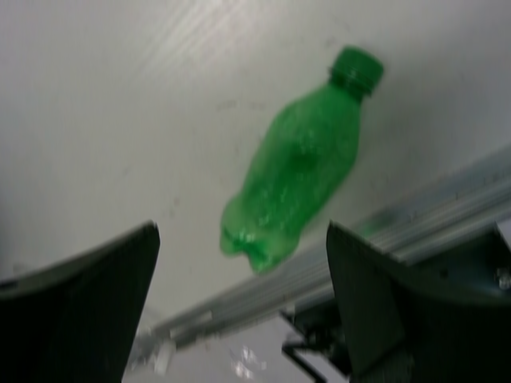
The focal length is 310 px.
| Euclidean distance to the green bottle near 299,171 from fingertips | 6 cm |
